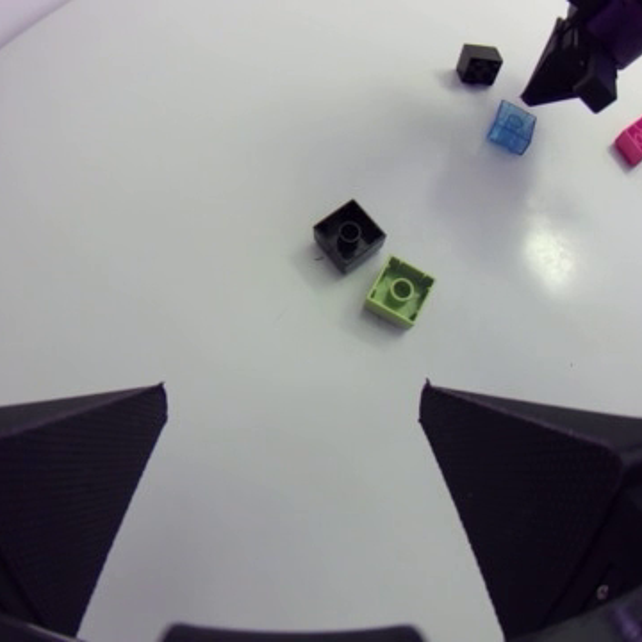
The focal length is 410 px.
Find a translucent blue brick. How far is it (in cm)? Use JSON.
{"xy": [512, 131], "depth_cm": 25.3}
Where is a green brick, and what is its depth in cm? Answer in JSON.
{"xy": [402, 288], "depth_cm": 23.4}
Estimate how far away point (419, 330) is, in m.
0.239
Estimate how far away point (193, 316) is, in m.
0.253
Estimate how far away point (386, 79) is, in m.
0.296
